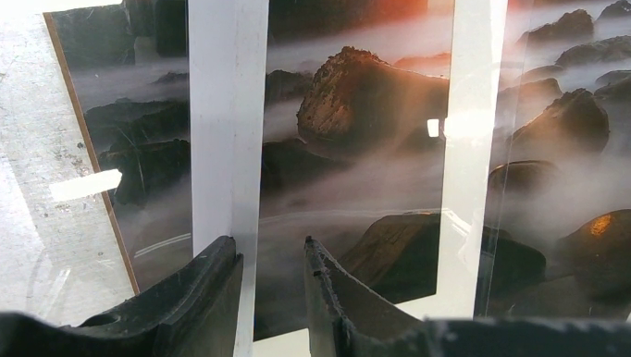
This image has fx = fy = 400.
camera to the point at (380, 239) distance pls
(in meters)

Somewhere near 0.204 m.

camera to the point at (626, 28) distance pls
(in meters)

Somewhere near 0.203 m.

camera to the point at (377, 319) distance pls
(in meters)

Somewhere near 0.074 m.

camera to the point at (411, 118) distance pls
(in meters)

Somewhere near 0.185 m.

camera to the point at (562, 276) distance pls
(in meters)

Somewhere near 0.254 m.

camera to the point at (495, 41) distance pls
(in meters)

Somewhere near 0.184 m.

